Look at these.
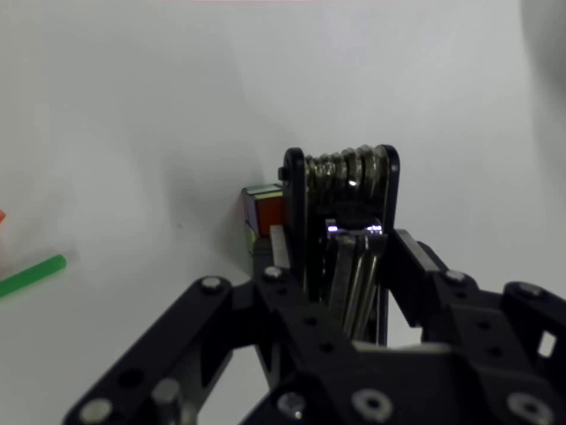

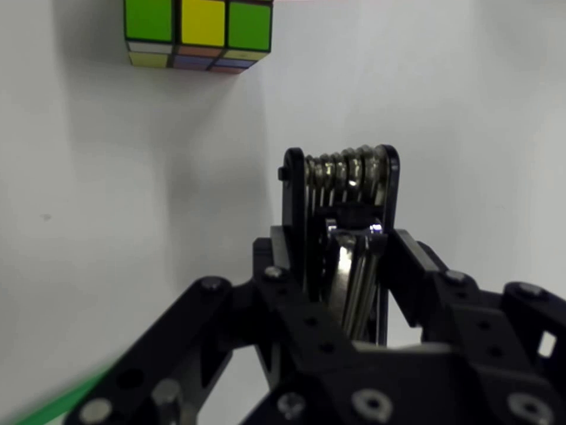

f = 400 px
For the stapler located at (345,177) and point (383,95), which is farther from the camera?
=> Point (383,95)
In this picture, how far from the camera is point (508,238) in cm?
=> Roughly 27.2 centimetres
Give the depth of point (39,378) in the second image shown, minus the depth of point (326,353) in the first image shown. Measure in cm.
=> 11.0 centimetres
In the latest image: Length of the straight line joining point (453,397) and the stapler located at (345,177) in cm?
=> Roughly 9.5 centimetres
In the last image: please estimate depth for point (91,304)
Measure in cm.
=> Roughly 19.9 centimetres
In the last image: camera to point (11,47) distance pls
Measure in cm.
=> Roughly 16.9 centimetres
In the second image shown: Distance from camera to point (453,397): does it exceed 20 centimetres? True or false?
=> False
